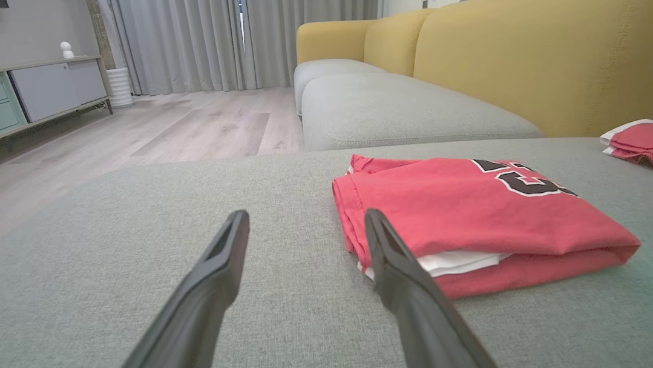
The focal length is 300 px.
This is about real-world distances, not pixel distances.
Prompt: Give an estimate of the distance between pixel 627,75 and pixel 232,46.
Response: Approximately 3.552 m.

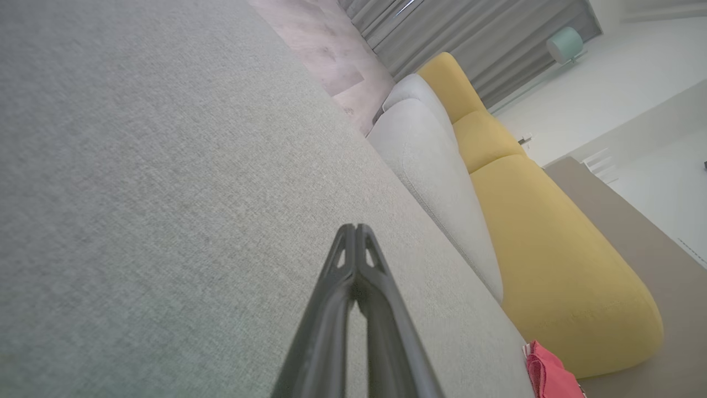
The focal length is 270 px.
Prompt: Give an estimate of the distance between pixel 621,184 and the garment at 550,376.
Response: Approximately 1.771 m.

